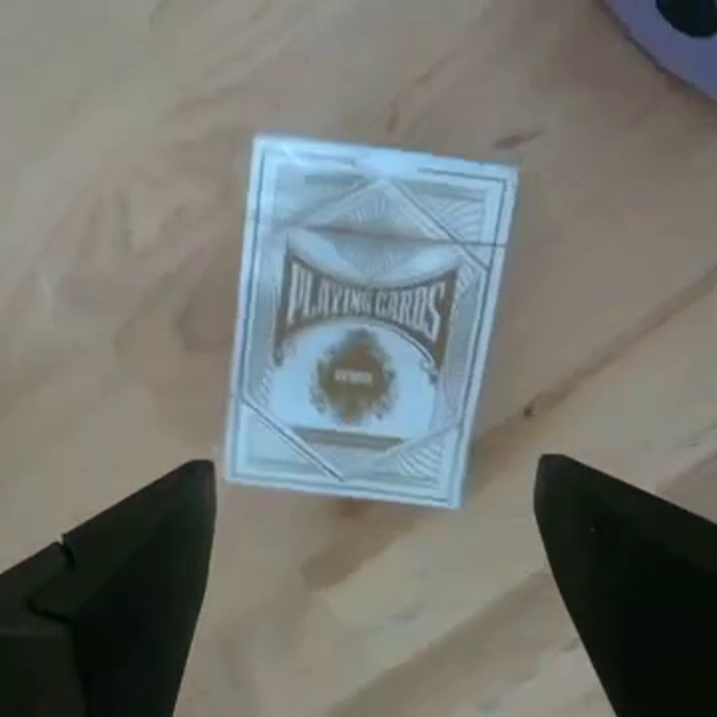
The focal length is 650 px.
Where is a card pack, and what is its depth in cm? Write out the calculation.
Position in the image: (363, 325)
Edges: (345, 494), (386, 150)
Apparent size = sqrt((386 - 345)^2 + (494 - 150)^2) = 346 px
True size: about 9.0 cm
Depth = focal length * true size / apparent size = 650 * 9.0 / 346 = 16.9 cm
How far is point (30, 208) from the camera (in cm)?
18.0
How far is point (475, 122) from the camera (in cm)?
16.9
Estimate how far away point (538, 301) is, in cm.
17.9
